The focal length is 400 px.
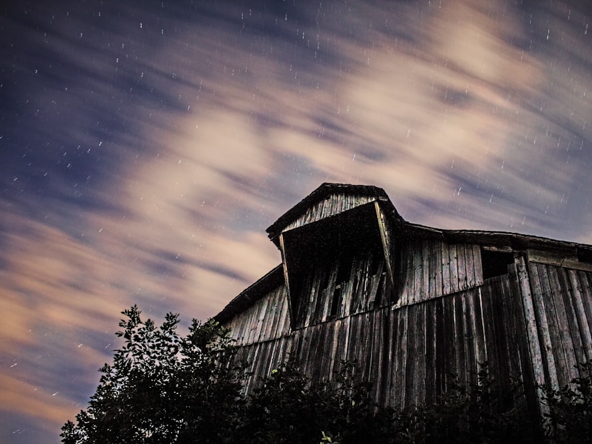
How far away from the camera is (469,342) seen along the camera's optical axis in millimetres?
8542

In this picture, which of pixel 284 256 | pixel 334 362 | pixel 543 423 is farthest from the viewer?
pixel 284 256

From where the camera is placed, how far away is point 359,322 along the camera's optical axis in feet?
36.1

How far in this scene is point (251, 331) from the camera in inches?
577

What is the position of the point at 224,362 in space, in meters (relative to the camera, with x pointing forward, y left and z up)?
(8.40, 1.47, -2.92)

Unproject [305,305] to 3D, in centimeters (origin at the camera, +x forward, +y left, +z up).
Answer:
(1310, -34, -274)

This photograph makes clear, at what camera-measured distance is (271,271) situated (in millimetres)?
14943

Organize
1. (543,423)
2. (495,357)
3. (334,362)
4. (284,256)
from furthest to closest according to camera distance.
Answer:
(284,256), (334,362), (495,357), (543,423)

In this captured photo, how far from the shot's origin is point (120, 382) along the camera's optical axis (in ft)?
27.1

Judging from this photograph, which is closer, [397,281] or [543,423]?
[543,423]

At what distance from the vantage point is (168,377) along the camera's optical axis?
8236 millimetres

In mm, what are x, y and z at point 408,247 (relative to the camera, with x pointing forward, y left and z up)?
(11548, -3276, -740)

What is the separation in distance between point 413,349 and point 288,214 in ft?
20.3

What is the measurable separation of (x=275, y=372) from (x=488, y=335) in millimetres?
4566

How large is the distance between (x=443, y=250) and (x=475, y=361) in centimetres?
320

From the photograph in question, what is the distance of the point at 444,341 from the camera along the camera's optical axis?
352 inches

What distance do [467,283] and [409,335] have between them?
6.10ft

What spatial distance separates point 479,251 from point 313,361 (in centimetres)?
539

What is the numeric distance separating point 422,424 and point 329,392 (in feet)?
6.09

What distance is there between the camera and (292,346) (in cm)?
1237

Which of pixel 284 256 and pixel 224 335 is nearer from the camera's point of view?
pixel 224 335

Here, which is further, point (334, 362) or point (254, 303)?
point (254, 303)

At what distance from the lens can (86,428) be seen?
8.18 metres
